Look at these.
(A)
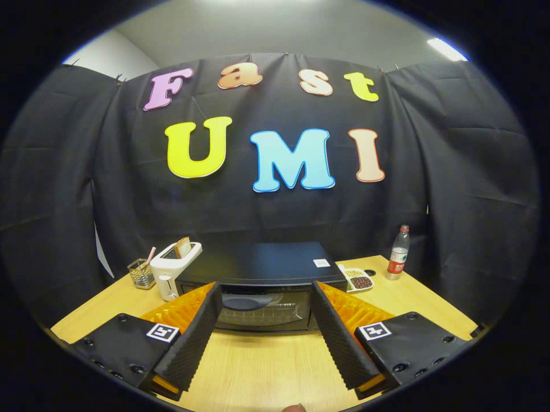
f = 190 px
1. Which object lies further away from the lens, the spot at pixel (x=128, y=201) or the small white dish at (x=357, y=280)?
Farther: the spot at pixel (x=128, y=201)
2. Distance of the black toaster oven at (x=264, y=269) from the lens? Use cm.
36.3 centimetres.
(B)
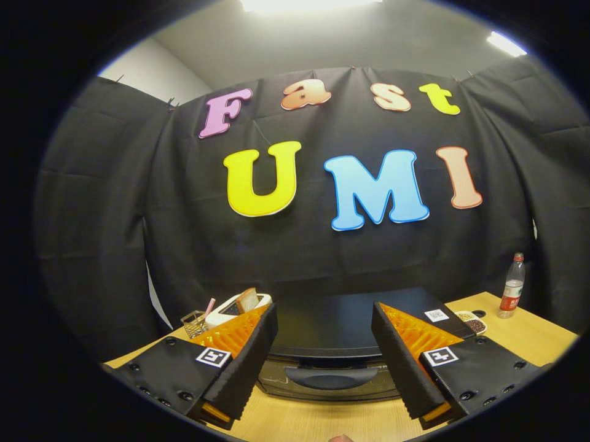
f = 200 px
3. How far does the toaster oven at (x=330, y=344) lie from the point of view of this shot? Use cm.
Roughly 21.3 centimetres.
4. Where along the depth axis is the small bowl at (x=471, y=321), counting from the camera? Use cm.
Depth: 29.8 centimetres.
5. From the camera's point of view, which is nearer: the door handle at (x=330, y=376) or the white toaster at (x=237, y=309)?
The door handle, it seems.
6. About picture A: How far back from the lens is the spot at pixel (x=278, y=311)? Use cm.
Estimated at 30.5 centimetres.
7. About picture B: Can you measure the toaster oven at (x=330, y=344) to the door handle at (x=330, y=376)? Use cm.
I get 6.3 centimetres.
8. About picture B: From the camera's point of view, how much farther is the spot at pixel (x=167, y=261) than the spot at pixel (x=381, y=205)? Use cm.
Around 14.5 centimetres deeper.
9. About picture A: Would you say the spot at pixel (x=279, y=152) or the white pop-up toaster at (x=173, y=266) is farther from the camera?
I'd go with the spot at pixel (x=279, y=152).
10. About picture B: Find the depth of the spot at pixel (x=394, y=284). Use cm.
About 58.5 centimetres from the camera.
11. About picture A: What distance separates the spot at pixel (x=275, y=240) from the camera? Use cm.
Looks like 80.6 centimetres.
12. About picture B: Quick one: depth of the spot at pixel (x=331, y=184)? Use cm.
68.2 centimetres.
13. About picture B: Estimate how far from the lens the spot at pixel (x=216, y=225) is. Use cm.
It's about 74.9 centimetres away.
